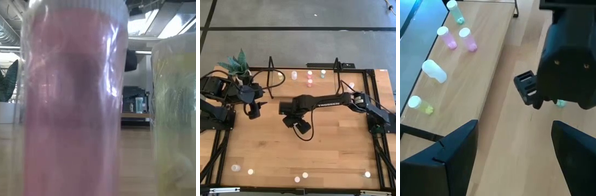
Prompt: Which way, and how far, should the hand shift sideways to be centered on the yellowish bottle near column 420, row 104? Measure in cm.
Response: Left 18.0 cm

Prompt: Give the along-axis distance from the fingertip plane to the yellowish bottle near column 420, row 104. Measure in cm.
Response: 25.1 cm

